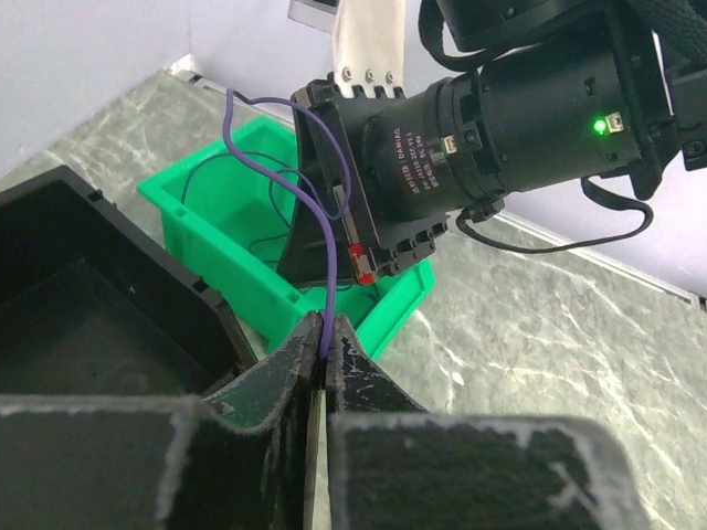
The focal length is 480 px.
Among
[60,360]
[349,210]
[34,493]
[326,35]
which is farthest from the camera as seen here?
[326,35]

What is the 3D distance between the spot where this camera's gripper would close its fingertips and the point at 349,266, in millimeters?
95

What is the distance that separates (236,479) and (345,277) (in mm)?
203

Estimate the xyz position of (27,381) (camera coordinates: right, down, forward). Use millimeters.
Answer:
(-194, 69, 277)

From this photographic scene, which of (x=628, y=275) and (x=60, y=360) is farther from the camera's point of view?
(x=628, y=275)

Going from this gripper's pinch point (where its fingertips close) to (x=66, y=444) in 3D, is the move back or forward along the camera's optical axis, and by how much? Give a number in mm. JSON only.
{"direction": "back", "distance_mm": 117}

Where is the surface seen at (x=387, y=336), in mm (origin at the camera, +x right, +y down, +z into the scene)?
(23, 48, 321)

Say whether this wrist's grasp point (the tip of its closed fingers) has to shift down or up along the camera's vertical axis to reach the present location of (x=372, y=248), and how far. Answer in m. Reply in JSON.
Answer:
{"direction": "up", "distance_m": 0.026}

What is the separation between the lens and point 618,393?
15.11 inches

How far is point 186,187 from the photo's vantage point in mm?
314

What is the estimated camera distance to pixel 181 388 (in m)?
0.30

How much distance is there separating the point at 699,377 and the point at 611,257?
6.12 inches

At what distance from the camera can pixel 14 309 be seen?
0.987 ft

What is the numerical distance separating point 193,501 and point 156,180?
0.29 m

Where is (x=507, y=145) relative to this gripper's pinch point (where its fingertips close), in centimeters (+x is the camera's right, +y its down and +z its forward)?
(6.7, -6.4, 3.2)

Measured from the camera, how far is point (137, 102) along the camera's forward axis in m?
0.46

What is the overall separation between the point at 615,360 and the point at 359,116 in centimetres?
32.6

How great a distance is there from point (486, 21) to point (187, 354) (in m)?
0.26

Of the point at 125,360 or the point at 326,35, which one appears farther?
the point at 326,35

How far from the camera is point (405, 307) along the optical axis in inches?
13.41

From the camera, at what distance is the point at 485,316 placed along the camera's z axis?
15.73 inches

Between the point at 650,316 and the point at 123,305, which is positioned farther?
the point at 650,316

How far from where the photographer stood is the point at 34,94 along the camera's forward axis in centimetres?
36.7

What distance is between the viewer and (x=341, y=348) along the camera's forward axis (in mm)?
111

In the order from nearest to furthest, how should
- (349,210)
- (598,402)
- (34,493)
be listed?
(34,493) → (349,210) → (598,402)

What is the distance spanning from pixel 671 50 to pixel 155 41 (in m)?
0.47

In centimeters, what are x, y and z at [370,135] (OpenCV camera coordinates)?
(0.8, -5.8, 21.5)
